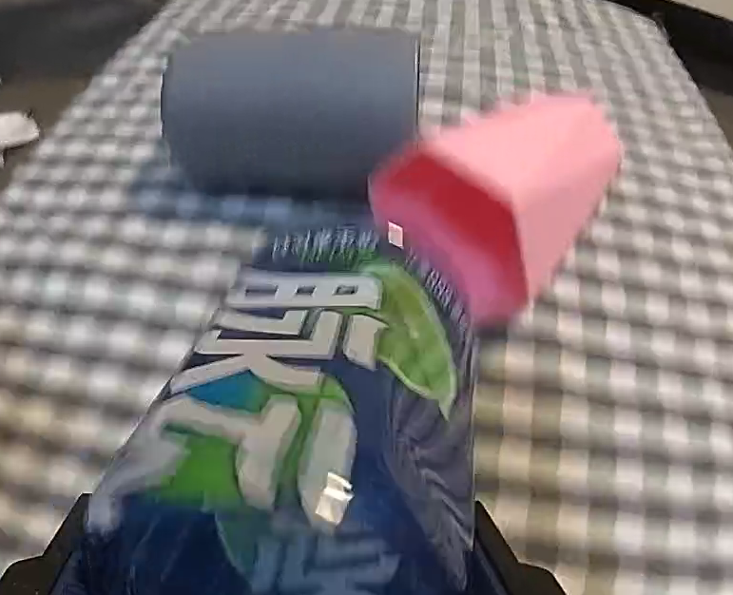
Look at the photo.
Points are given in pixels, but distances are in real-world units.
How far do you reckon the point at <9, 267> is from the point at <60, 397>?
8.2 cm
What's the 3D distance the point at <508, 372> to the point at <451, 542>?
12.0 cm
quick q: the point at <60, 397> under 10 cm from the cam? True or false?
false
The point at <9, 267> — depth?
22.8 cm
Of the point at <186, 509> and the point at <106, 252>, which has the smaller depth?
the point at <186, 509>
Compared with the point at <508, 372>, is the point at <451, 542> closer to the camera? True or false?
true
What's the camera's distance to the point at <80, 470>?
17.0 cm
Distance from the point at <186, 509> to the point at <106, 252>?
18.7 cm
